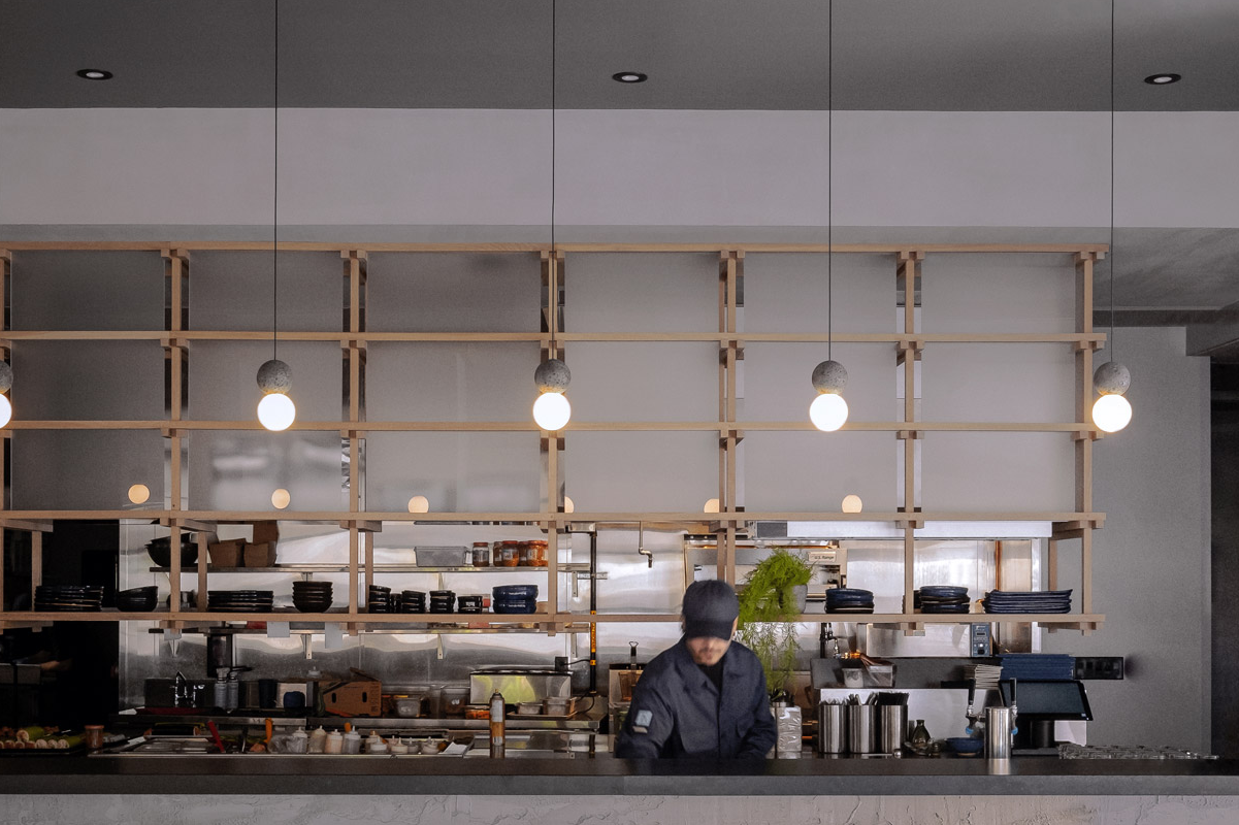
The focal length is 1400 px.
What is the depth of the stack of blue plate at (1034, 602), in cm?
648.0
